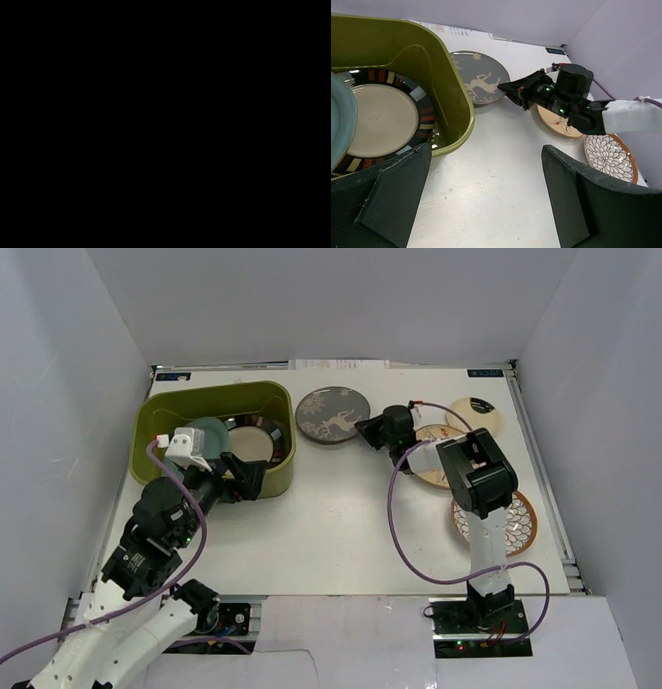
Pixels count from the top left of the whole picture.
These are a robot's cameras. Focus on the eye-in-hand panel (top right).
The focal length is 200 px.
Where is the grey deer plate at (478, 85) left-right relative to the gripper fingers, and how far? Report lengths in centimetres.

left by 3.7

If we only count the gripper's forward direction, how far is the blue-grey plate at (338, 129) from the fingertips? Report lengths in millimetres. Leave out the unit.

104

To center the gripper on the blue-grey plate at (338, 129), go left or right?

left

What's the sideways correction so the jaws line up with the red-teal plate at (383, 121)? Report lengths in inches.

left by 8.1

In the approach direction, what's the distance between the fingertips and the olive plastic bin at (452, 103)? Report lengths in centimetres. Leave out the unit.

19.4

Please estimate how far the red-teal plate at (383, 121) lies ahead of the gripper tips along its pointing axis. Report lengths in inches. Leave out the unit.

6.7

